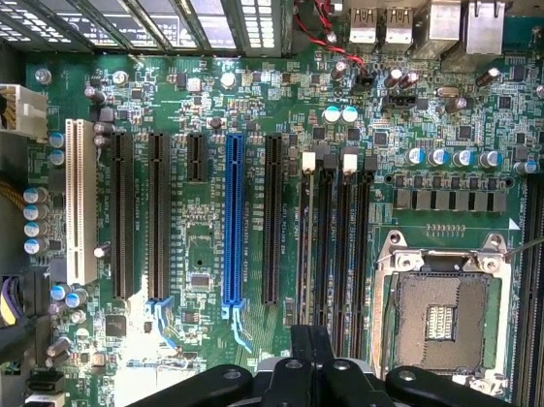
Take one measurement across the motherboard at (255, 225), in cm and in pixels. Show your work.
Actual size: about 27.0 cm
Edge pixels: (32, 240), (526, 207)
Size in pixels = sqrt((526 - 32)^2 + (240 - 207)^2) = 495 px
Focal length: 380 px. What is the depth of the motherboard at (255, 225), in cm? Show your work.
Depth = focal length * actual size / size in pixels = 380 * 27.0 / 495 = 20.7 cm
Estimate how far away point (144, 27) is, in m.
0.172
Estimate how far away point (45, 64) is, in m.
0.205
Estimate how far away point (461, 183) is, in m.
0.208
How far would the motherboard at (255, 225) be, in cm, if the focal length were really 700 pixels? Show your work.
Depth = focal length * actual size / size in pixels = 700 * 27.0 / 495 = 38.2 cm
